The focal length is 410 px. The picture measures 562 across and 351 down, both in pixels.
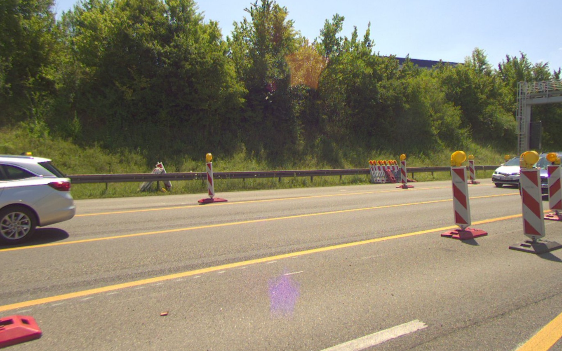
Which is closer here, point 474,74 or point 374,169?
point 374,169

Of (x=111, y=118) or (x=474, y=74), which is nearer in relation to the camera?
(x=111, y=118)

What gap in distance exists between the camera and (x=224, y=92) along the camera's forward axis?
23827mm

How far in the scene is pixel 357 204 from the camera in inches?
478

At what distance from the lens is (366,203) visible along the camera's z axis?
1271 cm

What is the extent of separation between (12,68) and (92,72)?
16.7ft

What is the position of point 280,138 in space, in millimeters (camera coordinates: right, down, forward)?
(-61, -2298, 26227)

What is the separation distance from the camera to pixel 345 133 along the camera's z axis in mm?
30510

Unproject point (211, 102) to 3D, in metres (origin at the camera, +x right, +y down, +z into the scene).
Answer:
(-4.21, -4.30, 24.60)

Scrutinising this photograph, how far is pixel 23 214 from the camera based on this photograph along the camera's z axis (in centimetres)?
682

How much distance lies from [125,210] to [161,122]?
1330cm

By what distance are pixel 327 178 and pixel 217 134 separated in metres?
7.37

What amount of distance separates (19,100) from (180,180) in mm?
9359

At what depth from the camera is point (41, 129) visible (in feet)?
61.4

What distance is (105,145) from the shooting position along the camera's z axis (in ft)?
64.8

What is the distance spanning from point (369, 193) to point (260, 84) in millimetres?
14350

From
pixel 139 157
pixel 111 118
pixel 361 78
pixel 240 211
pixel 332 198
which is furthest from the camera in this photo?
pixel 361 78

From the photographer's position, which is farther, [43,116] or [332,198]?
[43,116]

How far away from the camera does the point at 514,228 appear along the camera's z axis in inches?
331

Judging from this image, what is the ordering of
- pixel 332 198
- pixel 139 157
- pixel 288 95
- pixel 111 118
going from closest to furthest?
pixel 332 198 → pixel 139 157 → pixel 111 118 → pixel 288 95

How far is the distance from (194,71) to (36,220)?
18.3 m

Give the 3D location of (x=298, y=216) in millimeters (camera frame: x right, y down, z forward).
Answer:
(419, 928, 9848)

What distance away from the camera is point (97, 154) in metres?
18.6
